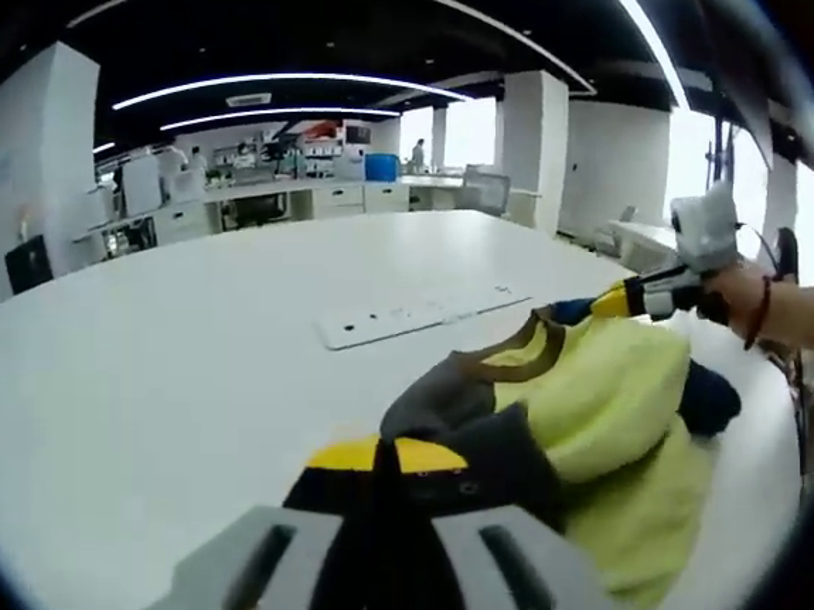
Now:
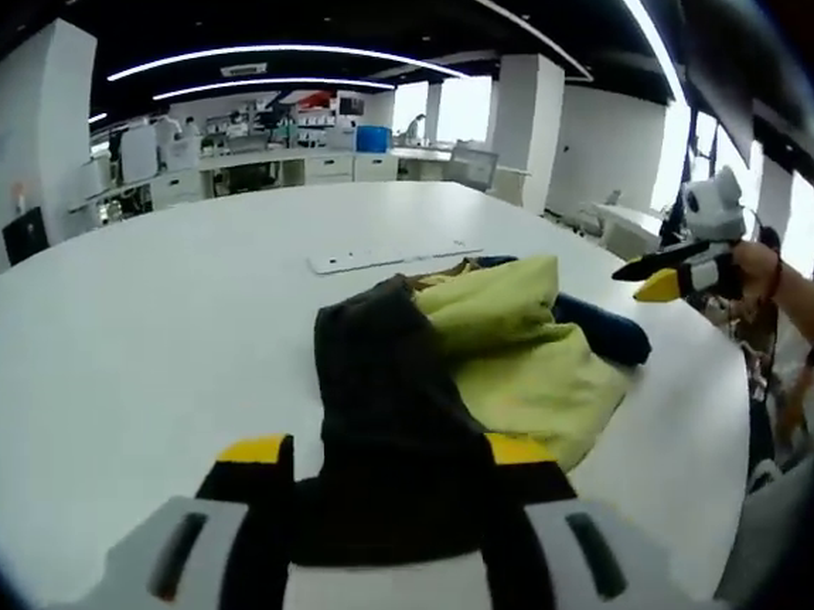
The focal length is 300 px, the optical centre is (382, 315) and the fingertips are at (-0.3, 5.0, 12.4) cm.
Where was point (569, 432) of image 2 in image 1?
[674, 560]
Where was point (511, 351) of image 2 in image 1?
[628, 473]
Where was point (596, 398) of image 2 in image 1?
[701, 505]
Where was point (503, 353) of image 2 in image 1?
[619, 477]
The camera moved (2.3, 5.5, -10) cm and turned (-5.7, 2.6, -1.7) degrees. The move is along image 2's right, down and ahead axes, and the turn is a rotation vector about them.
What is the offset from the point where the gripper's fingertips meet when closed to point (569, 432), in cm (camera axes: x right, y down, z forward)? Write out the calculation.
In image 1: (674, 560)
Lens distortion: too large to triangulate
Estimated depth ≈ 18.5 cm
Right of the camera ≈ 14.5 cm
Down from the camera ≈ 9.0 cm
Offset = (right, down, depth) - fingertips = (14.5, 9.0, 18.5) - (-0.3, 5.0, 12.4) = (14.8, 4.0, 6.1) cm
Between the fingers? no
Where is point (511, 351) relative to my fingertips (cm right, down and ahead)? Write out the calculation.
In image 1: (628, 473)
Lens distortion: too large to triangulate
Estimated depth ≈ 23.8 cm
Right of the camera ≈ 11.1 cm
Down from the camera ≈ 3.1 cm
Offset = (right, down, depth) - fingertips = (11.1, 3.1, 23.8) - (-0.3, 5.0, 12.4) = (11.4, -1.9, 11.4) cm
Between the fingers? no
